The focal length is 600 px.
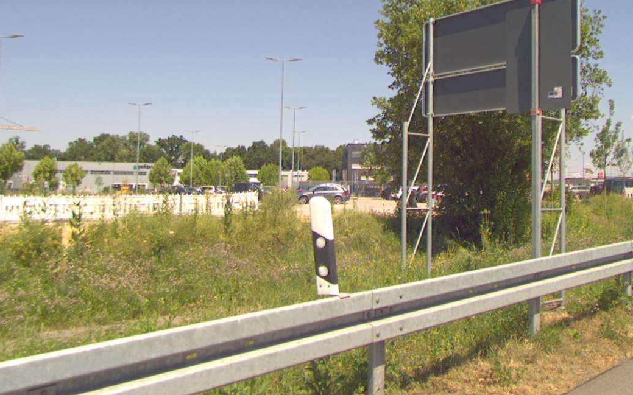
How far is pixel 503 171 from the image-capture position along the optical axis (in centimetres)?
1805

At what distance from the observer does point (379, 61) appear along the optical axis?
17.3 metres

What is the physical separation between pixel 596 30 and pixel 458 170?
5220 mm

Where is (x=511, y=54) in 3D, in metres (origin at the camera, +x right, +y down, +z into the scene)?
(1.75, -1.23, 5.35)

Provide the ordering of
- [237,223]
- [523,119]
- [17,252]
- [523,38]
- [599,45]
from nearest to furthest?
[523,38], [17,252], [237,223], [599,45], [523,119]

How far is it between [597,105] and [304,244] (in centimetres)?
1105

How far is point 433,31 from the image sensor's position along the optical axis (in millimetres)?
8156

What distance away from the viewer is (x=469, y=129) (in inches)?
620

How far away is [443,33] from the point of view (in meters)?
8.11

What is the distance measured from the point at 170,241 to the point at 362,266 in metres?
4.55

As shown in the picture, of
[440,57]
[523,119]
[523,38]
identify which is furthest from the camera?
[523,119]

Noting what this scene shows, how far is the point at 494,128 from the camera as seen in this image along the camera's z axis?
16646mm

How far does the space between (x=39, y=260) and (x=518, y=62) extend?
9.62 m

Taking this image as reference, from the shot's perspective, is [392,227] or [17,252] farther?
[392,227]

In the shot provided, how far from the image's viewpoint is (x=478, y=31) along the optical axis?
25.2 feet

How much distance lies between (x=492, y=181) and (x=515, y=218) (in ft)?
4.12

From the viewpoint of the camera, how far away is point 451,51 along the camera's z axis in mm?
8006

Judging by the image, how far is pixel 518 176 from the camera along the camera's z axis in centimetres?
1873

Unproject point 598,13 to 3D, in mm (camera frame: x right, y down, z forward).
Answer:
(7945, -4988, 16753)

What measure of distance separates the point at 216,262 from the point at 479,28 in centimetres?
754

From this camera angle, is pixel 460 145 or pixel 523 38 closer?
pixel 523 38

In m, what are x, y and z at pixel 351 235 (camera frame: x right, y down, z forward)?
(0.95, 0.97, 16.51)

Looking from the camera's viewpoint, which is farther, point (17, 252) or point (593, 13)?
point (593, 13)
